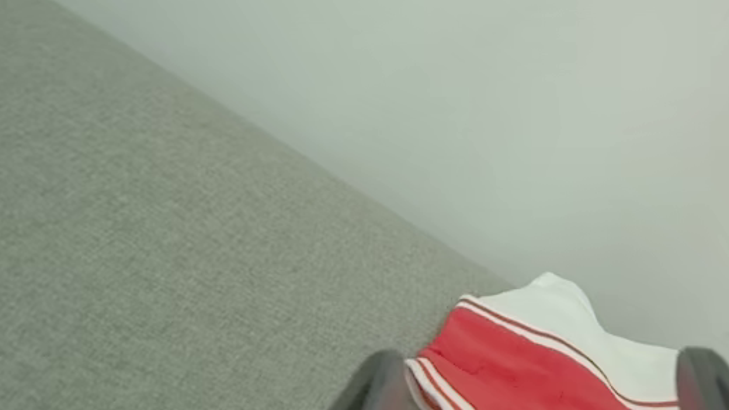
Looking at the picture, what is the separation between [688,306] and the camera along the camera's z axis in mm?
491

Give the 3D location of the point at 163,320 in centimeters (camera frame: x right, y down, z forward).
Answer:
(-6.1, 3.7, 22.7)

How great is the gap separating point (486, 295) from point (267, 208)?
117mm

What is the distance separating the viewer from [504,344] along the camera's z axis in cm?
28.2

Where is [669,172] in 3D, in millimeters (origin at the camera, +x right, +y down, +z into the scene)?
(214, -28, 465)

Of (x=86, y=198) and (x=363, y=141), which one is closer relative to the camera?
(x=86, y=198)

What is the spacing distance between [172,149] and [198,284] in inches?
3.54

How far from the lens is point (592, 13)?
1.476ft

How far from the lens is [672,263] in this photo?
19.10 inches

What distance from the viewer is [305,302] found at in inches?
10.42

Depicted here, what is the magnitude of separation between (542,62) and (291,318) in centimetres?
29.4

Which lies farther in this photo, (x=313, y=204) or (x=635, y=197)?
(x=635, y=197)

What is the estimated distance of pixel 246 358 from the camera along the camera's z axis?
226 mm

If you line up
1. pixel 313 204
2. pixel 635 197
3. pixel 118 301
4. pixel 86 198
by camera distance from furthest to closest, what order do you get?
pixel 635 197, pixel 313 204, pixel 86 198, pixel 118 301

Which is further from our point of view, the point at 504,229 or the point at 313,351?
the point at 504,229

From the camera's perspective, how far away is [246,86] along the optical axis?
1.749 feet

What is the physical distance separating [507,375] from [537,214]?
256mm

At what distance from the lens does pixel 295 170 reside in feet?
1.210

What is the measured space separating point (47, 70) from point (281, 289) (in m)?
0.143

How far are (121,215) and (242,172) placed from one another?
7.9 centimetres

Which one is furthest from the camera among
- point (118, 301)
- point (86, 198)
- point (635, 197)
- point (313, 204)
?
point (635, 197)

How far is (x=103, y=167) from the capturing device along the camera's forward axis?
0.284 metres

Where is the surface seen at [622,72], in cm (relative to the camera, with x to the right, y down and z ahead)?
(17.2, -9.1, 45.5)
